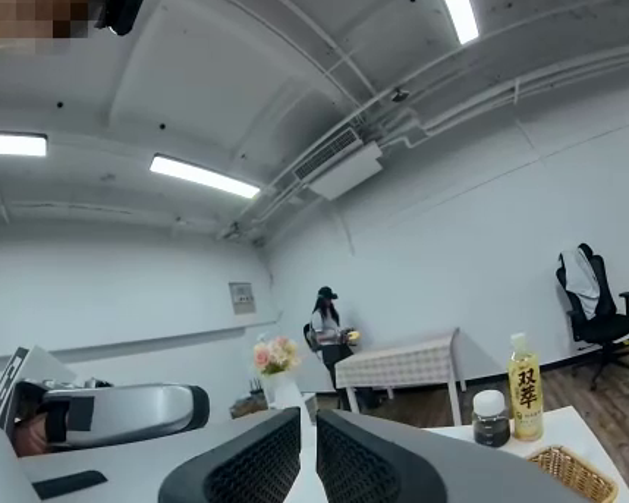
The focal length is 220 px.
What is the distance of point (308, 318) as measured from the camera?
3.274 metres

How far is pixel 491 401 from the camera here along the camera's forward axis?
280 millimetres

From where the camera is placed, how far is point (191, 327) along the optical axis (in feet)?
8.288

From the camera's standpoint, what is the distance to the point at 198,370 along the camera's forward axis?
7.703ft

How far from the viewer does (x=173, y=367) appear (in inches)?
84.25

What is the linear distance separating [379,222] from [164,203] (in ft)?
9.059

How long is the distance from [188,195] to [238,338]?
2.143m

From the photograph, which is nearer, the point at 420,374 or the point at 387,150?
the point at 420,374

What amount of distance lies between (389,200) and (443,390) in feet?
7.963

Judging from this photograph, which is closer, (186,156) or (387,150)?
(186,156)

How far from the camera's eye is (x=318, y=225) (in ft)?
11.239

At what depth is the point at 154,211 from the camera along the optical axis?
241.4 cm

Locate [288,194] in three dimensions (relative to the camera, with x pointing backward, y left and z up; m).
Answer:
(-3.084, 0.358, 0.796)

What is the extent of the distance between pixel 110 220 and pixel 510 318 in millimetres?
4777

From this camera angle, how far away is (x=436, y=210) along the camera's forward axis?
2.426 meters

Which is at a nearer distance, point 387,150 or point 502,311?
point 502,311

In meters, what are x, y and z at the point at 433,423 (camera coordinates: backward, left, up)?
(-1.483, -1.118, -1.490)

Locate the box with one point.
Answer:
(572, 475)
